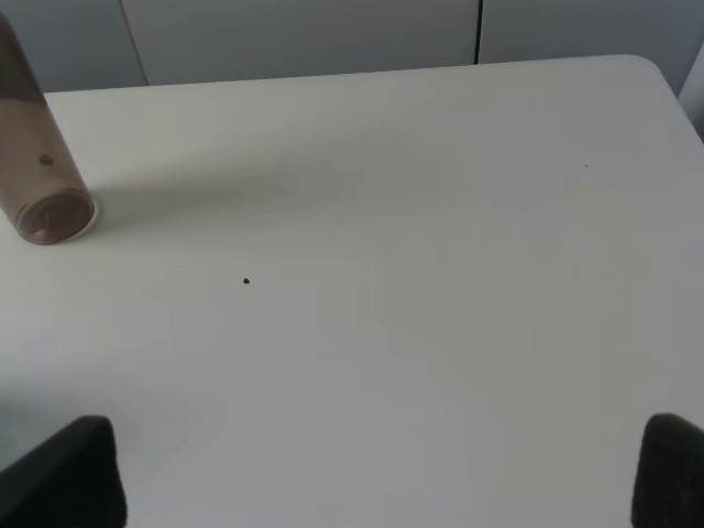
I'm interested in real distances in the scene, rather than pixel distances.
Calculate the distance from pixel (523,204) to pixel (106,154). Around 35.6 centimeters.
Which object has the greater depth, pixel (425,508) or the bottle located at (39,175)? The bottle located at (39,175), I'd say.
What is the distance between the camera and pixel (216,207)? 52.7 centimeters from the camera.
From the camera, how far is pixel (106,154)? I'd say 58.7 centimeters.
